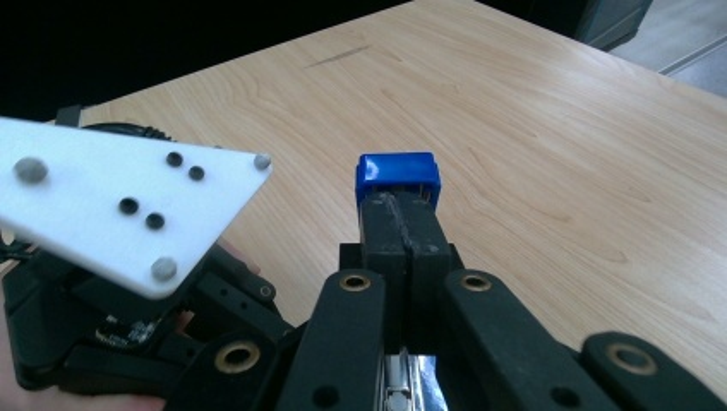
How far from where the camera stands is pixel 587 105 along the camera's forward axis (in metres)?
0.35

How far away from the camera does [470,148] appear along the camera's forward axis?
1.038ft

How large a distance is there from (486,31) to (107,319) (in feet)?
1.58

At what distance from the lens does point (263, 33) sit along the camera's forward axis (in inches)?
25.71

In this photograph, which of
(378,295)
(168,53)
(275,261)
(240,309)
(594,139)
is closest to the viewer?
(378,295)

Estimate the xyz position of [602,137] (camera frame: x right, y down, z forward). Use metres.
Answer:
(0.207, -0.058, 0.319)

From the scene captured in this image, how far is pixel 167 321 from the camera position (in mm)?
132

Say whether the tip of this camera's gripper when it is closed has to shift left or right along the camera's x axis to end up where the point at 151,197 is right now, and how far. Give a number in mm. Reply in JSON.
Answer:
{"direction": "left", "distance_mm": 60}

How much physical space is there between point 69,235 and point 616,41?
2.06 meters

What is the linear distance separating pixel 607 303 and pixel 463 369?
0.20 metres

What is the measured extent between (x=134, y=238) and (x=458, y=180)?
245 mm

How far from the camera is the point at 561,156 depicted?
1.005 ft

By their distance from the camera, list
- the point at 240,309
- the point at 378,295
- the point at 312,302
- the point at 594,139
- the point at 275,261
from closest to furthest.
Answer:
the point at 378,295, the point at 240,309, the point at 312,302, the point at 275,261, the point at 594,139

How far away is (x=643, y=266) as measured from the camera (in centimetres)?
23.6

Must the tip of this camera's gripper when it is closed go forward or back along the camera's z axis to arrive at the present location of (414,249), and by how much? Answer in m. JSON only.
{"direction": "back", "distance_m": 0.034}

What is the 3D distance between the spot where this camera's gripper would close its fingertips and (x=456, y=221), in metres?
0.16

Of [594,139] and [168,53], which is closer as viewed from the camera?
[594,139]

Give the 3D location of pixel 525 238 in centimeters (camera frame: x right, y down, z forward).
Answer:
(11.1, 2.3, 25.3)

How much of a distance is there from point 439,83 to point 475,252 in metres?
0.21

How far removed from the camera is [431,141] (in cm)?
32.4

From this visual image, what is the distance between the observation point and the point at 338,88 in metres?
0.39

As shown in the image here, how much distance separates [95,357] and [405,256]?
0.10 meters

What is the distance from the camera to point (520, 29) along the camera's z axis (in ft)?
1.50

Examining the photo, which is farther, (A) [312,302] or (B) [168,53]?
(B) [168,53]

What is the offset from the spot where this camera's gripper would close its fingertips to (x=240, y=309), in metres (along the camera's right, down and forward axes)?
(-0.059, 0.037, 0.042)

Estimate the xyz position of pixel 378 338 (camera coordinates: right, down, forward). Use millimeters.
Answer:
(2, 20, 56)
